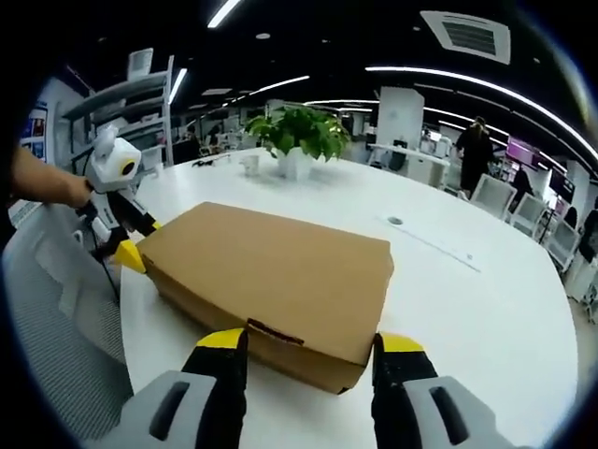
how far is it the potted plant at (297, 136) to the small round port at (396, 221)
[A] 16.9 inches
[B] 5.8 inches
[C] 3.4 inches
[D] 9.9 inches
[A] 16.9 inches
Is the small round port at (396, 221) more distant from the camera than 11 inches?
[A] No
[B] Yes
[B] Yes
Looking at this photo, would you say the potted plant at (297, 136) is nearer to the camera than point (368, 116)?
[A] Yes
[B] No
[A] Yes
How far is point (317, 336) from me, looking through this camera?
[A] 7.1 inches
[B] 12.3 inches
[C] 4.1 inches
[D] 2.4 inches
[C] 4.1 inches
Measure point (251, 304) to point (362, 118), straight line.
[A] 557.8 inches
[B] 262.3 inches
[B] 262.3 inches
